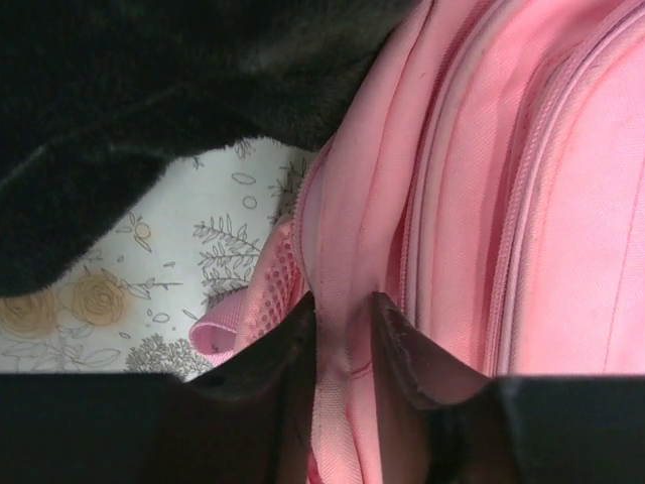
The distance from the camera to the student bag located at column 572, row 202 is 14.2 cm.
The camera depth at pixel column 305, row 411 is 11.4 cm.
The range from the camera to pixel column 40, row 358 is 23.3 cm.
The z-distance from the camera to pixel column 154, row 299 is 22.0 cm.
The distance from the camera to pixel column 27, row 281 is 14.4 cm.
The estimated depth of pixel column 449, row 336 from the camera is 14.8 cm.
The Euclidean distance from the student bag located at column 572, row 202 to pixel column 154, row 299 measures 19.0 cm.
Pixel column 542, row 34 is at a depth of 13.9 cm.
